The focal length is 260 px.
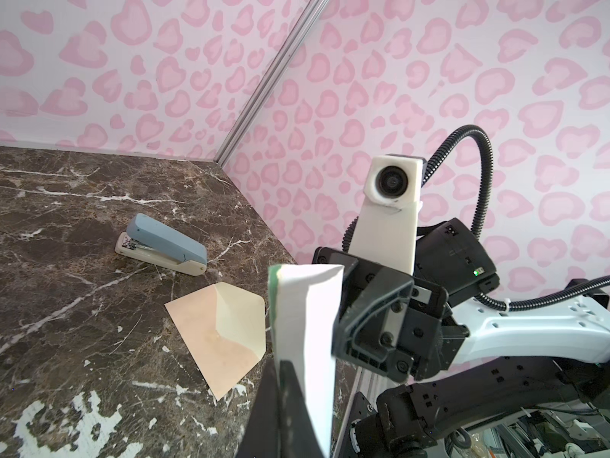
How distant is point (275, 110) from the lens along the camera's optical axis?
80.3 cm

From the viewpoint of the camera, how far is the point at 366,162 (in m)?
0.740

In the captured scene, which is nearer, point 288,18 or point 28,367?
point 28,367

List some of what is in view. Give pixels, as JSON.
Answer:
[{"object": "bend", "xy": [310, 317]}]

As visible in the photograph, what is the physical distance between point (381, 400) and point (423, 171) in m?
0.432

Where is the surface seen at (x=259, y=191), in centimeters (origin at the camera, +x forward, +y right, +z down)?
(86.6, -16.0, -12.0)

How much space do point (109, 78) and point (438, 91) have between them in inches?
28.52

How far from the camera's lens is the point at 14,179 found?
0.343 m

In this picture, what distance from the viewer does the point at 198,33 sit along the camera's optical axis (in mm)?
525

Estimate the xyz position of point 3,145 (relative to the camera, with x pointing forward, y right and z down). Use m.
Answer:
(0.362, -0.489, -0.127)

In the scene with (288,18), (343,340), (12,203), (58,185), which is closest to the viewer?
(343,340)

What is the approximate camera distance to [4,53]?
0.322 m

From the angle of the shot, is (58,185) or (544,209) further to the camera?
(544,209)

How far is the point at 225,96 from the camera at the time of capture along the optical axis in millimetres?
711

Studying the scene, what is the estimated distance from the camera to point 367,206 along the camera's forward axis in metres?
0.204

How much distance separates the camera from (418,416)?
0.427m

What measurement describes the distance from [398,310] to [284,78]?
0.777m

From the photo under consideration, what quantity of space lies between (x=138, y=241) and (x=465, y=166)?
0.730 meters
